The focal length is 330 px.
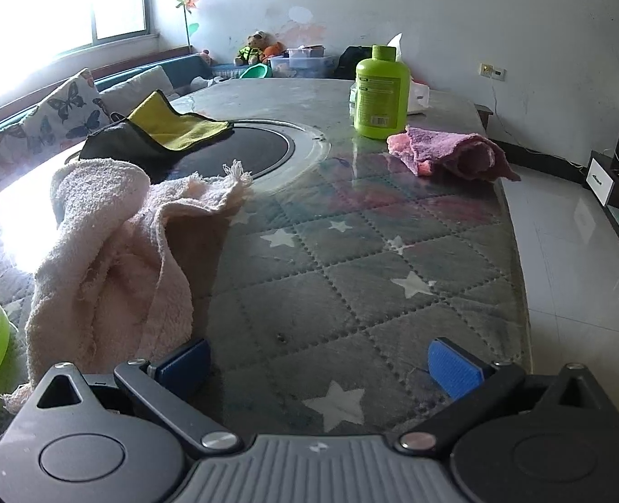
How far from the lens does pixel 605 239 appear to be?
1366mm

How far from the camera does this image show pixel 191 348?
11.3cm

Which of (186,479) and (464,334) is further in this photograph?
(464,334)

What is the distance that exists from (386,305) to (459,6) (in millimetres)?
2320

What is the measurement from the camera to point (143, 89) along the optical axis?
182.0cm

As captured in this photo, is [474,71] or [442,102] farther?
[474,71]

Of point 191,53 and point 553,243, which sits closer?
point 553,243

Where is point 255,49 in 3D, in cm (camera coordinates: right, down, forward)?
(-43.0, -158.1, 229.6)

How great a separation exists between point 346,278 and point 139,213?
5.16 inches

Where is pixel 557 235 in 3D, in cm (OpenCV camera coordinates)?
(127.0, -9.1, 140.3)

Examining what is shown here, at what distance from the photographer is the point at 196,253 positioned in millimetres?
224

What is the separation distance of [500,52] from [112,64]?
9.304 ft

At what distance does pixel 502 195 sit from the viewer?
294mm

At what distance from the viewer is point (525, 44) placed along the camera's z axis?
1529 millimetres

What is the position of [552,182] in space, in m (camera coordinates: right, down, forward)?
(1.688, -0.496, 1.890)

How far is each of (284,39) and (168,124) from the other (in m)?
2.27

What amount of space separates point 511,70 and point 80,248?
2.40m

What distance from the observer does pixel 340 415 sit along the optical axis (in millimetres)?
131

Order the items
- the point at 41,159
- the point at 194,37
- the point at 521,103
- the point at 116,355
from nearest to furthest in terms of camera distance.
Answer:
the point at 116,355
the point at 41,159
the point at 521,103
the point at 194,37

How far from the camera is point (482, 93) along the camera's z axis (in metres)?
1.89

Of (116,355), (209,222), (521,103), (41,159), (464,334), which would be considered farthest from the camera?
(521,103)

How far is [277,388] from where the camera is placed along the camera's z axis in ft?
0.47

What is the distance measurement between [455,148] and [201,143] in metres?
0.32
